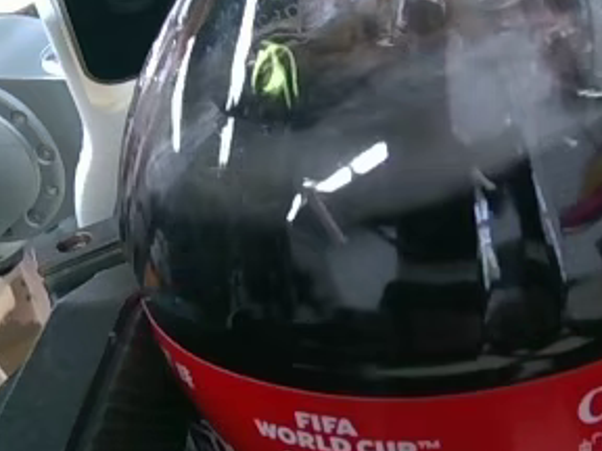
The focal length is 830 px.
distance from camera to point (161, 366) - 3.0 inches.
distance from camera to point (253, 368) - 2.5 inches.
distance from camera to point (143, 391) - 2.9 inches.
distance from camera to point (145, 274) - 2.9 inches.
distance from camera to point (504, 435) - 2.3 inches.
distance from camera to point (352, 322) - 2.3 inches.
